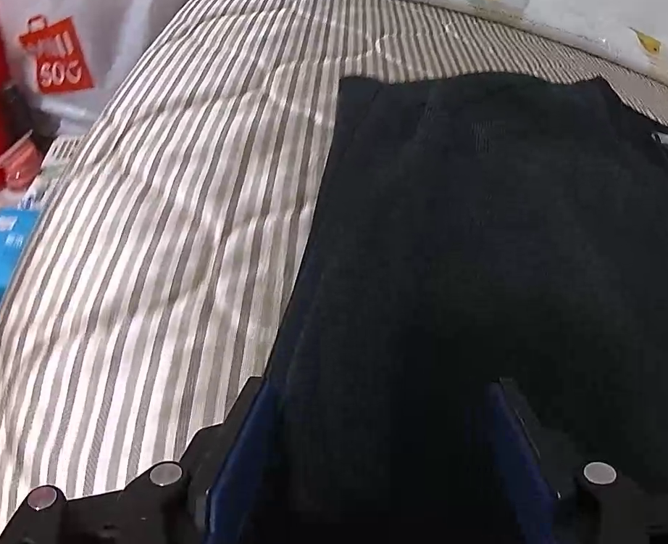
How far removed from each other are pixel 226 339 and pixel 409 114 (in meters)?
0.165

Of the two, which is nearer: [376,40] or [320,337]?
[320,337]

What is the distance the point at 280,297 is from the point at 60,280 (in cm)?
10.1

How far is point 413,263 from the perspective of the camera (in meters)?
0.175

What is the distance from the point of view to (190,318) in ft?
0.560

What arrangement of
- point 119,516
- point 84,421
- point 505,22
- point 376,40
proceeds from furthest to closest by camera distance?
point 505,22 → point 376,40 → point 84,421 → point 119,516

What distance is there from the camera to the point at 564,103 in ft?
0.921

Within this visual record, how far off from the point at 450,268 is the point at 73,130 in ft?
1.602

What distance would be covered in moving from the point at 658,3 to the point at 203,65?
57.9 cm

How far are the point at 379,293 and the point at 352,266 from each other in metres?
0.015

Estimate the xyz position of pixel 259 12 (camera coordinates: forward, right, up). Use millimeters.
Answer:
(348, -73, 231)

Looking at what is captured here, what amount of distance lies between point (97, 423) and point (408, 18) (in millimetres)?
419

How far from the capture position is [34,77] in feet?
1.290

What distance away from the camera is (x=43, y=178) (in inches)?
16.25

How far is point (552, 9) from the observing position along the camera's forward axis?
0.406m

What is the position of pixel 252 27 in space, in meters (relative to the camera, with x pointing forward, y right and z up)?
(0.327, -0.072, 0.201)

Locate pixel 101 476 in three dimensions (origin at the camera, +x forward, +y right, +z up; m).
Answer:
(0.128, -0.082, -0.070)

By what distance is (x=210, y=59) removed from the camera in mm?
290

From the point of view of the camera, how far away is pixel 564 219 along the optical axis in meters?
0.203

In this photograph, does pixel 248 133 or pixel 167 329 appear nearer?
pixel 167 329

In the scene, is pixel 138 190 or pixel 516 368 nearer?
pixel 516 368

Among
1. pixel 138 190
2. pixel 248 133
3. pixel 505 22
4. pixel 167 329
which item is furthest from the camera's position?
pixel 505 22

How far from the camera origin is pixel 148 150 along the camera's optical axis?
0.226 meters
